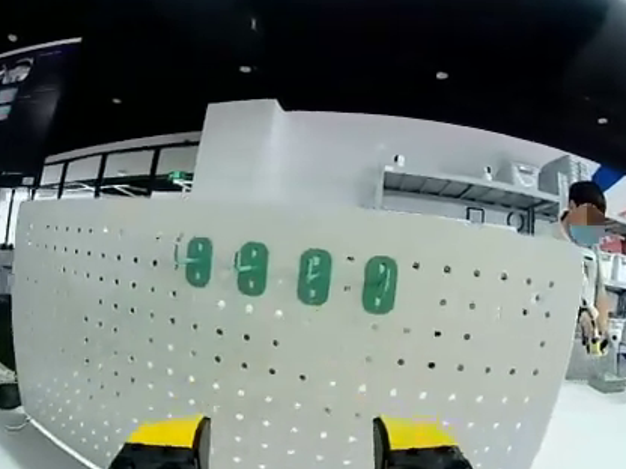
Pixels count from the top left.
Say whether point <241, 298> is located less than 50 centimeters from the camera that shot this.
Yes.
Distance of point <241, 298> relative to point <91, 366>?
22.1 centimeters.
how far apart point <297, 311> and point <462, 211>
274.2 centimeters.
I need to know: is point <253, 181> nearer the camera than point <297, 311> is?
No.
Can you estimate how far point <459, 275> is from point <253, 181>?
263.7 centimeters.
